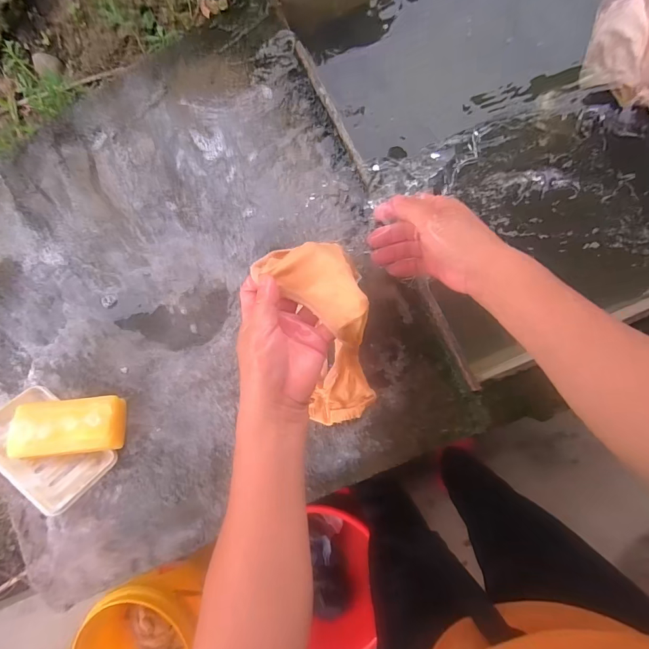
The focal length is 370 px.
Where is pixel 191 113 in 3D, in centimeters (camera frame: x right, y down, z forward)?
(-18.2, -29.0, 51.1)

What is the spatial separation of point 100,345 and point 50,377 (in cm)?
7.9

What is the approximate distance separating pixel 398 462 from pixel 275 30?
0.58 metres

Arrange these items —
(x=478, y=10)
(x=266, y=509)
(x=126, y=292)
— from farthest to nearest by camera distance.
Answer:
(x=478, y=10), (x=126, y=292), (x=266, y=509)

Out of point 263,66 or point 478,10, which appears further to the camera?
point 478,10

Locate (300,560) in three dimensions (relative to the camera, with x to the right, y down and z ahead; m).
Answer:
(-0.018, 0.179, 0.283)

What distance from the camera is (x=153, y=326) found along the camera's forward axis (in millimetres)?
486

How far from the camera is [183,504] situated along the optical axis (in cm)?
45.6

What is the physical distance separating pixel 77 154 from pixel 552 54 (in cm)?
81.7

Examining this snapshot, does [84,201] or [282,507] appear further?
[84,201]

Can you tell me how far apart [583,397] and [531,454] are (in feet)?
3.31

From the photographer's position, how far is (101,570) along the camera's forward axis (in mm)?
460

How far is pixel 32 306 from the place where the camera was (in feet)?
1.66

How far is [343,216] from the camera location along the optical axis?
45.9cm

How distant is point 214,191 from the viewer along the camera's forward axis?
1.604 ft

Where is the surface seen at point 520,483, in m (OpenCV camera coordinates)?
(0.607, 0.492, 1.152)

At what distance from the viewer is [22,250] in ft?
1.74

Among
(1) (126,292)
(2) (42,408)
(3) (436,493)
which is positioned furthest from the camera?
(3) (436,493)

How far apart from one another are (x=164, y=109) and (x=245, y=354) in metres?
0.42

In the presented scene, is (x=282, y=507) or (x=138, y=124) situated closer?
(x=282, y=507)

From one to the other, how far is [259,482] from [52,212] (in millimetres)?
501

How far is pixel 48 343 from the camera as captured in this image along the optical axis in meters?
0.50

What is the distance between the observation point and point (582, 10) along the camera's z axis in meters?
0.63
